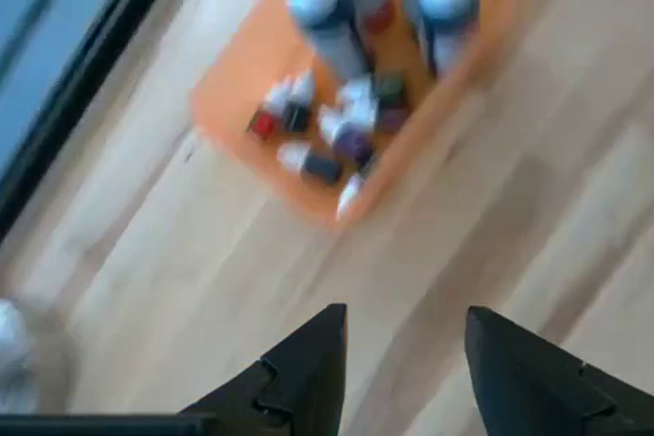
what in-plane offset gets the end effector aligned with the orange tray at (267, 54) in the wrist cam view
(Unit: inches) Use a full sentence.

Relative to where the gripper currently aims, the orange tray at (267, 54) lies 3.3 in to the left and 3.1 in up.

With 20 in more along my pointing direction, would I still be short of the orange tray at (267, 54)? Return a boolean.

False

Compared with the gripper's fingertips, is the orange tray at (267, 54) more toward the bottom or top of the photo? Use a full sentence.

The orange tray at (267, 54) is nearer the top of the photo than the gripper's fingertips.

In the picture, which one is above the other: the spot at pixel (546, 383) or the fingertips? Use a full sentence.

The fingertips appear above the spot at pixel (546, 383) in the picture.

